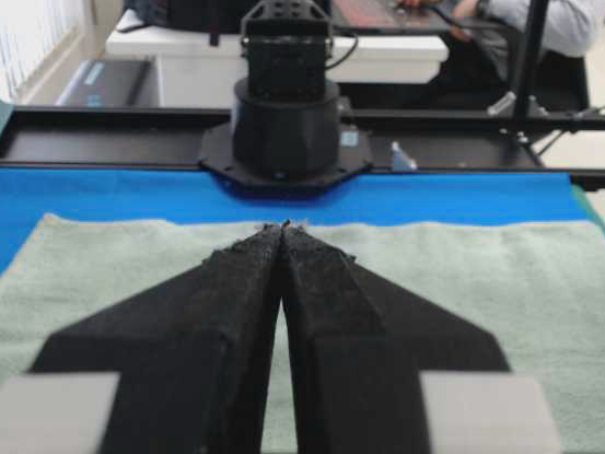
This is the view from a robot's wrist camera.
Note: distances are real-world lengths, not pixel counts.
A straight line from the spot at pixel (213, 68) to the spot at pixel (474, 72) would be 0.58 meters long.
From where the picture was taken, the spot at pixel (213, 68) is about 1.40 meters away.
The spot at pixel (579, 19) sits 1.43 meters from the camera.
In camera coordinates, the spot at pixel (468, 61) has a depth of 1.54 meters.
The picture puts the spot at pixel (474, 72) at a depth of 1.55 meters.
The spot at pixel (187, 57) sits 1.39 meters from the camera.
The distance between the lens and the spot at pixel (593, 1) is 1.42 meters.
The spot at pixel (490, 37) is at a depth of 1.51 meters.
